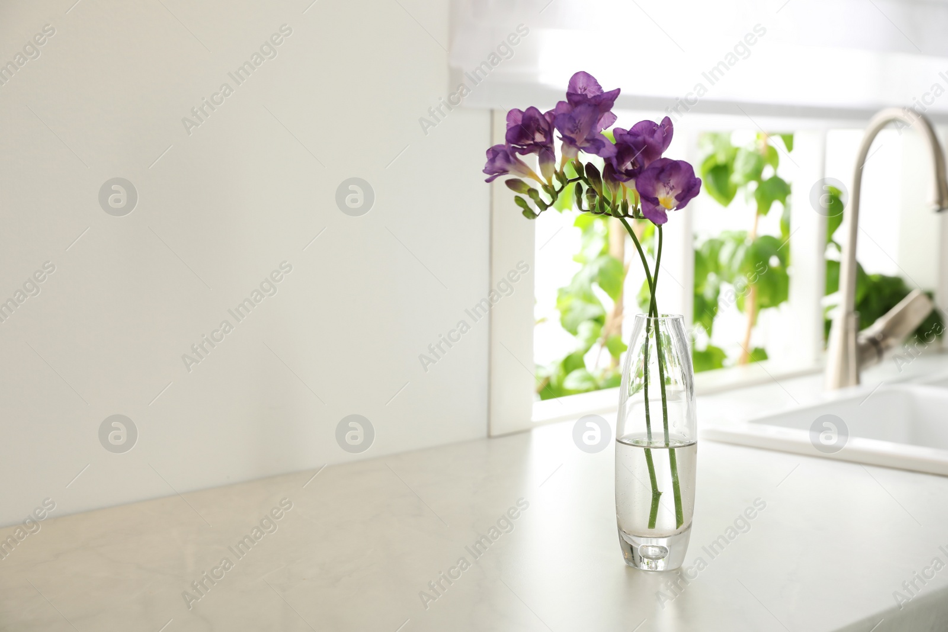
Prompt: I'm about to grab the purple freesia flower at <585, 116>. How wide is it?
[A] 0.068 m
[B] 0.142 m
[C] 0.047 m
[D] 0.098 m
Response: [C]

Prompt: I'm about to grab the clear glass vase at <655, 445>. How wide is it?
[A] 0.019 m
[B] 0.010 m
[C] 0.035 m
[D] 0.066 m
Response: [D]

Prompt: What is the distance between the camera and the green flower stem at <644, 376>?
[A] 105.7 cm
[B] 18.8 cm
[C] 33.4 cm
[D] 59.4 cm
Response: [A]

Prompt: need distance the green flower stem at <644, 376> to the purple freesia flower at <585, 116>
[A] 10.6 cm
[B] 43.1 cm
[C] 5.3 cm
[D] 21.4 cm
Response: [D]

